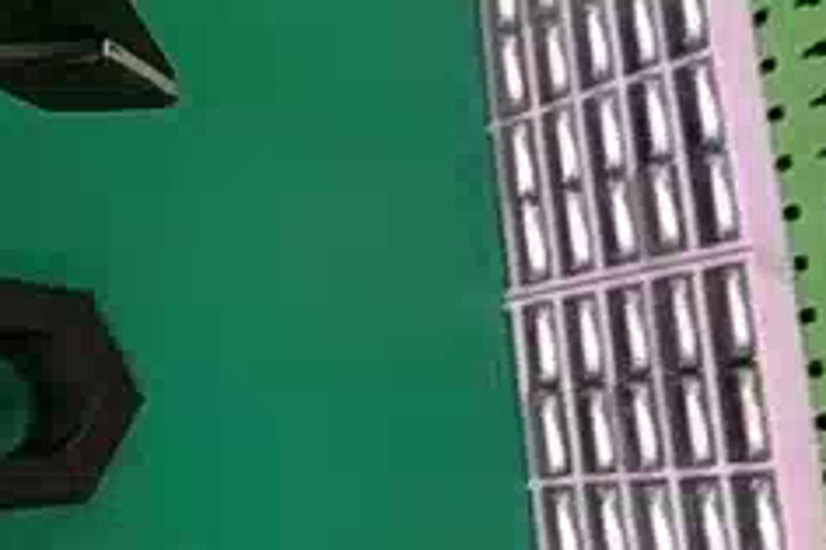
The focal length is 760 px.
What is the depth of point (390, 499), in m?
0.519
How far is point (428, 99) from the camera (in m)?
0.634
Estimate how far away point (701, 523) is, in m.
0.593
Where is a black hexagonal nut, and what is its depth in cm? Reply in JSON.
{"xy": [22, 324], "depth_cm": 28.5}
